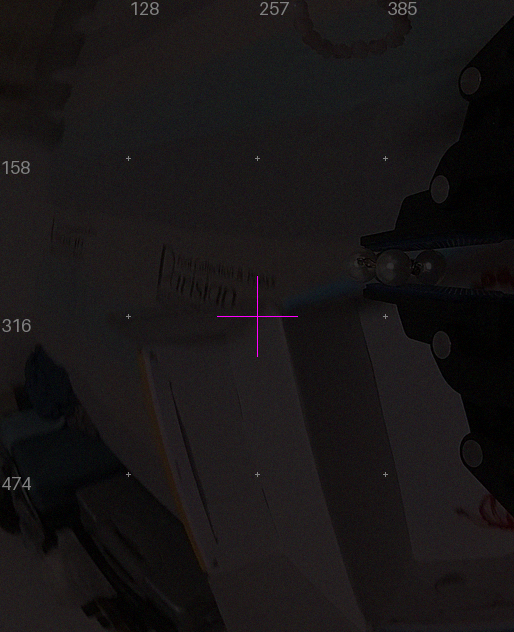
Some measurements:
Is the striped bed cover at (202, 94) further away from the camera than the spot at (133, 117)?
nope
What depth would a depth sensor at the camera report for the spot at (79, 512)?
761 mm
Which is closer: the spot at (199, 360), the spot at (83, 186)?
the spot at (199, 360)
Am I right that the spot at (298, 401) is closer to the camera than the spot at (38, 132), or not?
yep
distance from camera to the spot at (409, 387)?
306 mm
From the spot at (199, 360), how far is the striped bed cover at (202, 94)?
411 mm
